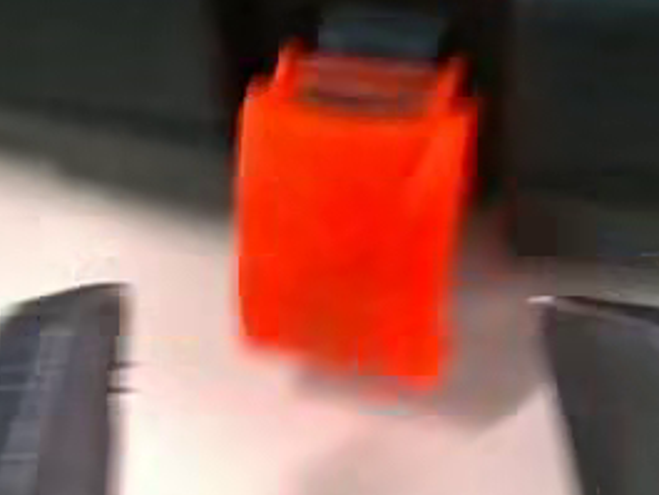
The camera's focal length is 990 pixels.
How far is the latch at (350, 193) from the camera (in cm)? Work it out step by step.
Real size ≈ 4.4 cm
Edge pixels: (330, 372), (371, 14)
Size in pixels = √((371 − 330)² + (372 − 14)²) = 360 px
Distance = focal length × real size / size in pixels = 990 × 4.4 / 360 = 12.1 cm
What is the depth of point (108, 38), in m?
0.13
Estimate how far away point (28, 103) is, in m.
0.14
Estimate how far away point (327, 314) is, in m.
0.12
